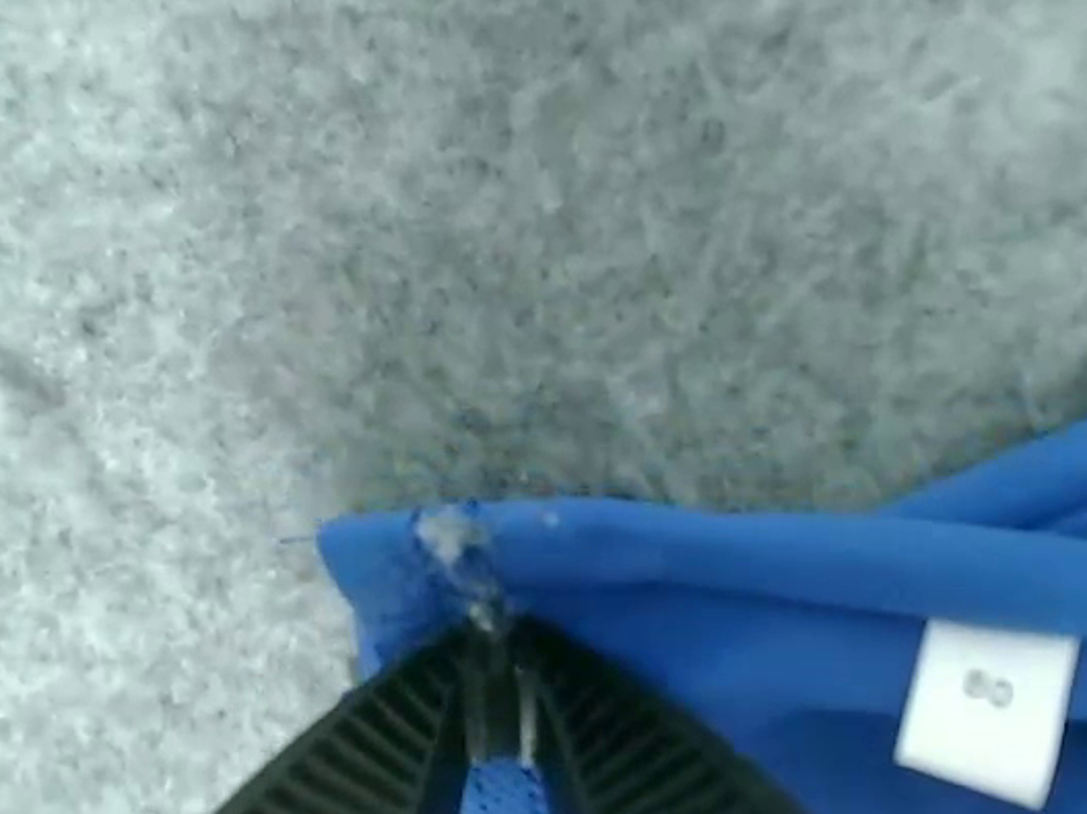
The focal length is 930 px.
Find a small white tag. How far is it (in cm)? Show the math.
Position in the image: (989, 695)
Edges: (970, 788), (1001, 632)
Apparent size = √((1001 − 970)² + (788 − 632)²) = 159 px
Physical size ≈ 1.9 cm
Distance from the camera = focal length × physical size ÷ apparent size = 930 × 1.9 ÷ 159 = 11.1 cm
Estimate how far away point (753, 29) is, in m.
0.101
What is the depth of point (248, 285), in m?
0.113
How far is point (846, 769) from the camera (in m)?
0.114
